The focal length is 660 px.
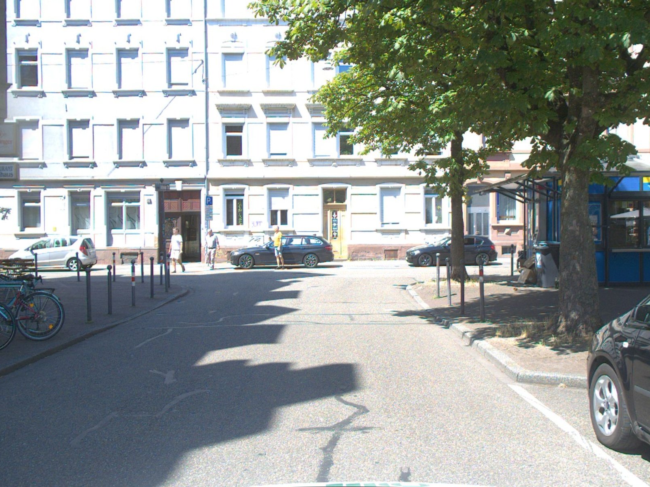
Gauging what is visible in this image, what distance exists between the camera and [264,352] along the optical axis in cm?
898

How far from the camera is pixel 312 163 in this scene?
35096mm

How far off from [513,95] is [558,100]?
1506 millimetres

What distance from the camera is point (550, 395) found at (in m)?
6.55

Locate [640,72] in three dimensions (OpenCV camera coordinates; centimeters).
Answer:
(394, -204, 808)

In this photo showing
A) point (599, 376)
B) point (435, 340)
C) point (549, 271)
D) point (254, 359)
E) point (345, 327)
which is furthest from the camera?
point (549, 271)

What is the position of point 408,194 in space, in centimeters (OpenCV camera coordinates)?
(447, -251, 3514)

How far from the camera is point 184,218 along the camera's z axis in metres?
42.1

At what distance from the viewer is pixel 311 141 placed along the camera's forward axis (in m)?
35.1

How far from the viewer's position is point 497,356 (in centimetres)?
826

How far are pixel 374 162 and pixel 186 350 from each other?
26834 mm

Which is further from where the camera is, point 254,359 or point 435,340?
point 435,340

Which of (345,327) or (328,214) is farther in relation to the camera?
(328,214)

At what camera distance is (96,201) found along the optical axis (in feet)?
115

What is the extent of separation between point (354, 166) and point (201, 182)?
8219 millimetres

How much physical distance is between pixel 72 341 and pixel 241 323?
295cm

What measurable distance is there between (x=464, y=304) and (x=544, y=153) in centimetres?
508

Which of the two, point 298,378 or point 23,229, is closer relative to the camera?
point 298,378

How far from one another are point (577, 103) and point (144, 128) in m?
29.4

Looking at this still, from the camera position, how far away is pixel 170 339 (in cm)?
1044

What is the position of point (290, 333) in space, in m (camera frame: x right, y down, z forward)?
(-0.56, 1.40, 10.70)

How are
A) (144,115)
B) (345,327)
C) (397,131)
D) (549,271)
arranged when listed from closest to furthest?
1. (345,327)
2. (549,271)
3. (397,131)
4. (144,115)

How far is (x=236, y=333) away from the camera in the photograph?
10.7m
